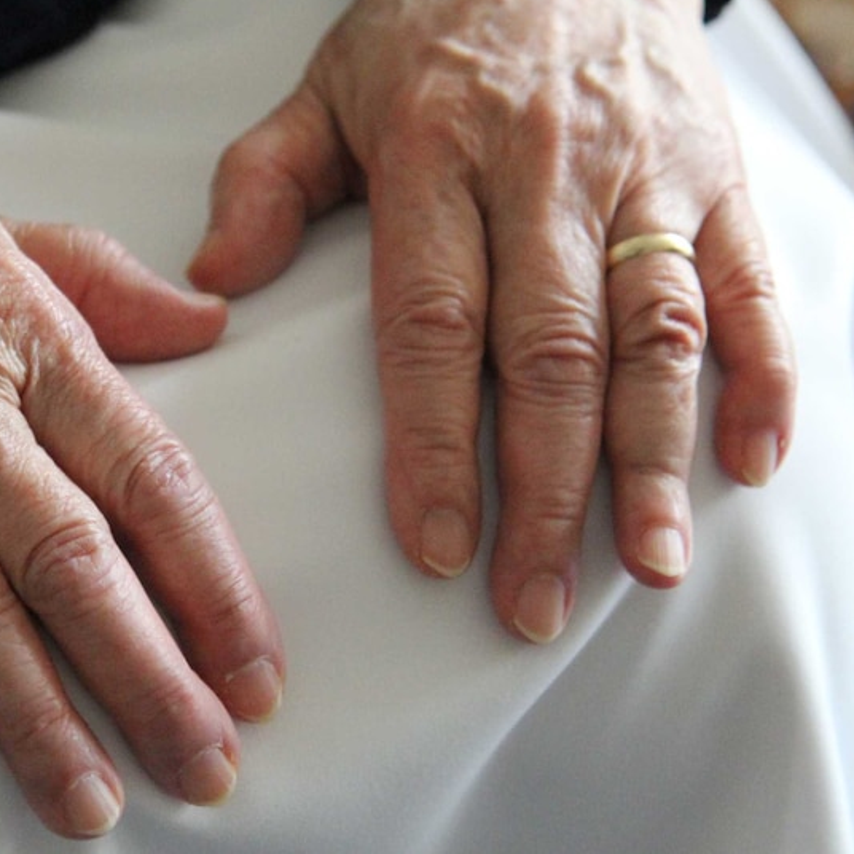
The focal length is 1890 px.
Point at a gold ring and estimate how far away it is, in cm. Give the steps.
Pixel: (649, 247)
Endpoints: (607, 254), (692, 244)
Size in the image = √((692 − 607)² + (254 − 244)²) = 86 px
True size ≈ 1.9 cm
Distance = focal length × true size ÷ size in the image = 1890 × 1.9 ÷ 86 = 41.8 cm
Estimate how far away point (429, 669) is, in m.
0.39
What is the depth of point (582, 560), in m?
0.40
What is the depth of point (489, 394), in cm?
42.0
